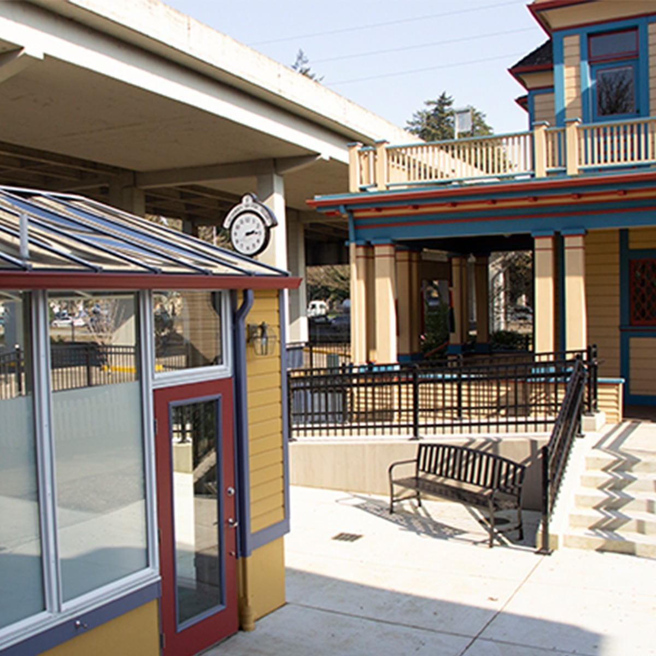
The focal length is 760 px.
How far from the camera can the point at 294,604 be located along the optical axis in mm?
7383

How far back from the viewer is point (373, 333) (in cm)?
1850

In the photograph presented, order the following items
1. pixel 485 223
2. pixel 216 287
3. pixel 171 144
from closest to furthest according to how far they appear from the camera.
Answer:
pixel 216 287
pixel 485 223
pixel 171 144

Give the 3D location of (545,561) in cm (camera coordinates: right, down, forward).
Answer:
(237, 255, 827)

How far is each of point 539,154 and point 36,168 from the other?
1701 cm

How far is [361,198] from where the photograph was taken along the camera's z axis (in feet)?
49.1

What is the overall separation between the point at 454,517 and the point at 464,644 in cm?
388

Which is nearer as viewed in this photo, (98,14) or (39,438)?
(39,438)

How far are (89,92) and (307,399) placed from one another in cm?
823

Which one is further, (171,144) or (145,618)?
(171,144)

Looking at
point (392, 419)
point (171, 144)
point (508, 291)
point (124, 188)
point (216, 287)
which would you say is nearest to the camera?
point (216, 287)

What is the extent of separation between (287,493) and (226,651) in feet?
5.39

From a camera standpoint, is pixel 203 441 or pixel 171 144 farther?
pixel 171 144

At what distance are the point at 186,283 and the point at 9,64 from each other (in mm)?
9789

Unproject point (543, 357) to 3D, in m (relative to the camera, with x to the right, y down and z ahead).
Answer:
(4.04, 0.56, 14.26)

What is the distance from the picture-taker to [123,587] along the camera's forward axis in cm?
551

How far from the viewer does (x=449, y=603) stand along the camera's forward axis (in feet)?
23.9

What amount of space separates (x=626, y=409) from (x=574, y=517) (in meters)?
5.85

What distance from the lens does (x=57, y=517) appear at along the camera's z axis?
5055 mm

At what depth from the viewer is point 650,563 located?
809 cm

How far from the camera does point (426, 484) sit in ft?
32.9

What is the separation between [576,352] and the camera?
12.6m

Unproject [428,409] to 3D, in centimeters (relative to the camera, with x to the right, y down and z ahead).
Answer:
(156, 127, 1177)
